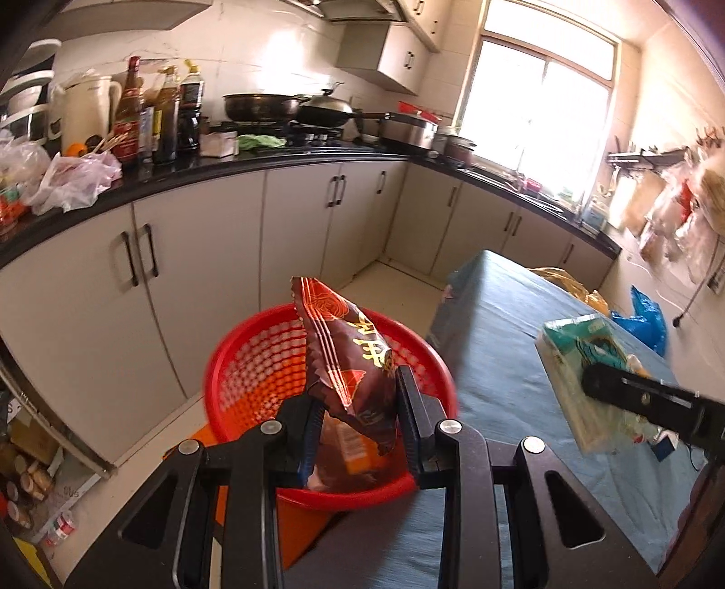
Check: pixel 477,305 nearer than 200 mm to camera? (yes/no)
No.
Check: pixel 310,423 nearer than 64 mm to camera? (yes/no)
No.
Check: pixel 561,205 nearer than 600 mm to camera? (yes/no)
No.
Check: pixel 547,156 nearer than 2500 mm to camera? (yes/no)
Yes.
